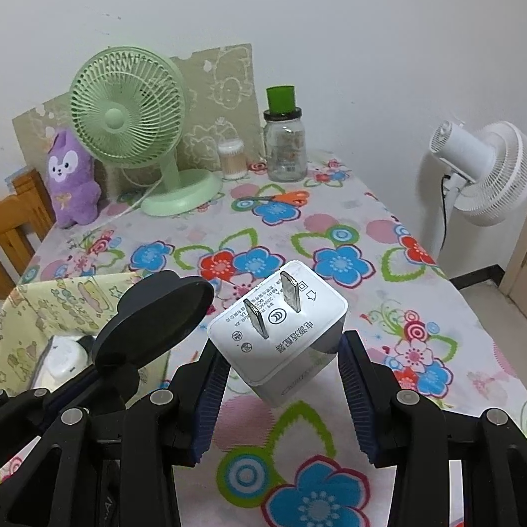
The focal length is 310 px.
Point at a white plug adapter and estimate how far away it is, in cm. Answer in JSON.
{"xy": [282, 343], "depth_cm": 8.6}
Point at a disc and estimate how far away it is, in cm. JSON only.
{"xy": [157, 318], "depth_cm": 13.0}
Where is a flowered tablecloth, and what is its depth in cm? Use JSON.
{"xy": [327, 503], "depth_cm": 18.3}
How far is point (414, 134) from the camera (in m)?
0.727
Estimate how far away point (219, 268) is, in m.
0.411
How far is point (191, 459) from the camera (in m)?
0.064
